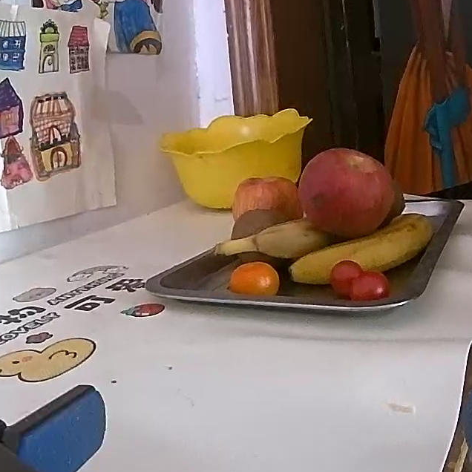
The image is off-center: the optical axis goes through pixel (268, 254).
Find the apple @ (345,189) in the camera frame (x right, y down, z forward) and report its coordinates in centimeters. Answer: (4.2, -4.7, 38.2)
